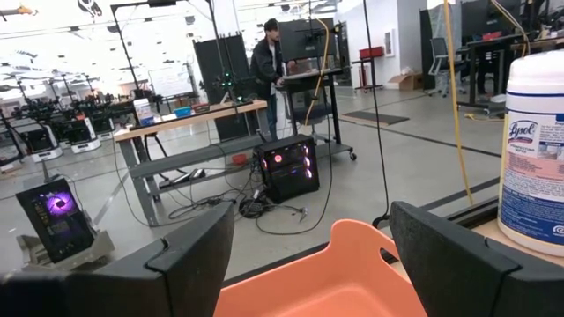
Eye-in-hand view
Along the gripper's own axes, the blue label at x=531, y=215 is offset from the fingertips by 228 millimetres right, 86 millimetres down and 143 millimetres forward.
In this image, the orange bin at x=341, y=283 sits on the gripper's right.
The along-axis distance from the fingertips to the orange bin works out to 159 millimetres.
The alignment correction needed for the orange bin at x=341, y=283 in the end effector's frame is 54 millimetres right and 184 millimetres down.
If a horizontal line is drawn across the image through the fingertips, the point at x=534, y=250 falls below it.
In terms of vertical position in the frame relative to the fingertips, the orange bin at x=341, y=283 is further down.
